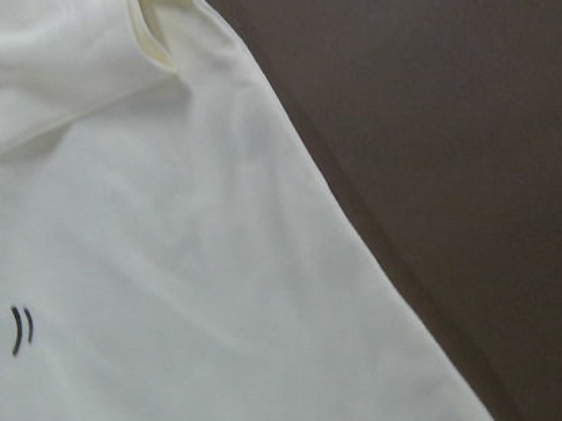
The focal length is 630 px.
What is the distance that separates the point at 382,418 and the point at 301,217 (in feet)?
0.26

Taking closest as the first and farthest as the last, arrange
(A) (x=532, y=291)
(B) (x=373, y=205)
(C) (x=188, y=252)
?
(A) (x=532, y=291) → (B) (x=373, y=205) → (C) (x=188, y=252)

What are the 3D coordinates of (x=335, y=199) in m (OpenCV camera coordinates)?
(0.021, -0.004, 0.244)

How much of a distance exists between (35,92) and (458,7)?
0.636ft

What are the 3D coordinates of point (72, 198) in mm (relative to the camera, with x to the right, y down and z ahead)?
(-94, -6, 285)

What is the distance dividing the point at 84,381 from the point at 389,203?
0.495 ft

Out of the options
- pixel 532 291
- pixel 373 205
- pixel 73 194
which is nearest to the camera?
pixel 532 291

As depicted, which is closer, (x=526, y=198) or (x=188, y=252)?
(x=526, y=198)

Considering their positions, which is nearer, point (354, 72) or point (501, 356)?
point (501, 356)

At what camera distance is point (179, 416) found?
258mm

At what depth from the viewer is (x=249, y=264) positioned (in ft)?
0.83

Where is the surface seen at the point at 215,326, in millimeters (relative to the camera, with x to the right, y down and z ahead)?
(-26, 47, 256)

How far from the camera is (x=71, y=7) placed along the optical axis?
28.2cm

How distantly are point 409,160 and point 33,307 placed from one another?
0.589 feet

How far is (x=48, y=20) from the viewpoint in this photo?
0.29 metres

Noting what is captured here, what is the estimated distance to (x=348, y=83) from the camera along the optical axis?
246 mm

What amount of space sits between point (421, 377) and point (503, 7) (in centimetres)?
13.9

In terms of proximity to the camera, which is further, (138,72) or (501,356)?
(138,72)

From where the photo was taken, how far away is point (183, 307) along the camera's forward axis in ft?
0.86

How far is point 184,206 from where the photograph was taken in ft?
0.87

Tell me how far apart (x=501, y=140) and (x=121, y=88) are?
165 millimetres

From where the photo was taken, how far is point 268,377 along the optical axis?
0.807ft

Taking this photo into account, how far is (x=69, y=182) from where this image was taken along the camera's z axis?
287 mm
